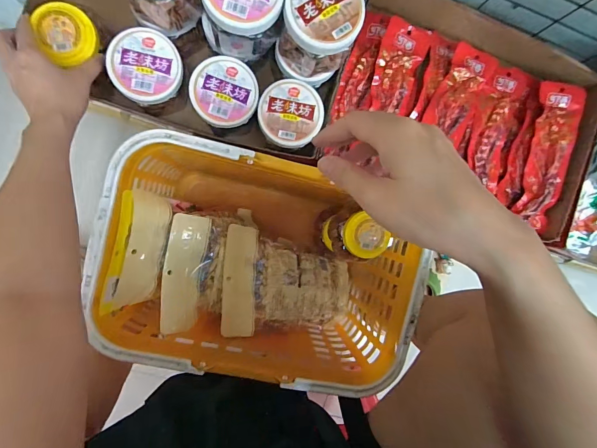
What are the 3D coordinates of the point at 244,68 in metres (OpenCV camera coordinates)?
(-0.070, -0.202, 0.454)

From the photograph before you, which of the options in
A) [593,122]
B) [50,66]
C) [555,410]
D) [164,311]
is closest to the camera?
[555,410]

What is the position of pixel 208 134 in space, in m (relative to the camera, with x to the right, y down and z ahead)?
(-0.138, -0.136, 0.535)

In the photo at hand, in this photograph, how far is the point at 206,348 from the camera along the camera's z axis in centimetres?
48.8

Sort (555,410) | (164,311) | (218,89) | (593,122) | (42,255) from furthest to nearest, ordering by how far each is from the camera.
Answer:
(593,122), (164,311), (218,89), (42,255), (555,410)

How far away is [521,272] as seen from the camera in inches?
7.29

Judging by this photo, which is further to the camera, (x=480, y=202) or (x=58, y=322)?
(x=58, y=322)

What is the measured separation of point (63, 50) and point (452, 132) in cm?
53.7

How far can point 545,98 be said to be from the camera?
0.562 m

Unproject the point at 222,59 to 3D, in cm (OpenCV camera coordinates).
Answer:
(-9.8, -21.1, 44.9)

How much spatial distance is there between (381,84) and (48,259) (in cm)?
48.7

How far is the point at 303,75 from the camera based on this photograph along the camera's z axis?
1.521ft

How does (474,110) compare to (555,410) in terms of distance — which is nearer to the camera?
(555,410)

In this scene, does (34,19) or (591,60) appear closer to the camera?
(34,19)

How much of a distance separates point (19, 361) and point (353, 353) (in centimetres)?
46.3

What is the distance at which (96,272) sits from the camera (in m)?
0.434

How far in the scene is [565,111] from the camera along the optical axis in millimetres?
561

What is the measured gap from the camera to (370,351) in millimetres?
560

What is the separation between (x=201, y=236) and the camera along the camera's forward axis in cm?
54.5

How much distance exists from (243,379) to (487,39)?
0.630m

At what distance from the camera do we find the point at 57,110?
0.360m

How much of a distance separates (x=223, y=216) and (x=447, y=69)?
0.438 metres

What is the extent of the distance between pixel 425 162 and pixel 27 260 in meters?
0.291
